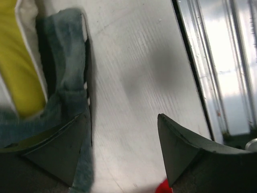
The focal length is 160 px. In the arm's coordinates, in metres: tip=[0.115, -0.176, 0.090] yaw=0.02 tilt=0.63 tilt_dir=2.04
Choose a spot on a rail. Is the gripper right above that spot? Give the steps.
Rail: pixel (216, 60)
Going straight down, the gripper lands at: (140, 95)
Offset right in the picture ~ 0.086 m
Offset up in the picture ~ 0.049 m
Picture right, in the arm's axes = (cos(yaw), sin(yaw)) = (cos(0.02), sin(0.02)) = (1.000, 0.020)
Picture up, in the arm's axes = (-sin(yaw), cos(yaw)) = (-0.020, 1.000)
Move = offset right * picture right + offset up * picture up = 0.086 * (1.000, 0.020) + 0.049 * (-0.020, 1.000) = (0.085, 0.051) m
New position = tip + move = (0.115, -0.176) + (0.085, 0.051) = (0.200, -0.125) m
Distance to move = sqrt(0.085**2 + 0.051**2) = 0.099 m
Lined up (within 0.02 m)? 0.099 >= 0.02, so no
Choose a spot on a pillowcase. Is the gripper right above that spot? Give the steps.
Pillowcase: pixel (68, 73)
Going straight down, the gripper lands at: (140, 95)
Offset right in the picture ~ -0.093 m
Offset up in the picture ~ 0.028 m
Picture right, in the arm's axes = (cos(yaw), sin(yaw)) = (cos(0.02), sin(0.02)) = (1.000, 0.020)
Picture up, in the arm's axes = (-sin(yaw), cos(yaw)) = (-0.020, 1.000)
Move = offset right * picture right + offset up * picture up = -0.093 * (1.000, 0.020) + 0.028 * (-0.020, 1.000) = (-0.094, 0.026) m
New position = tip + move = (0.115, -0.176) + (-0.094, 0.026) = (0.021, -0.150) m
Distance to move = sqrt((-0.094)**2 + 0.026**2) = 0.098 m
Lined up (within 0.02 m)? 0.098 >= 0.02, so no
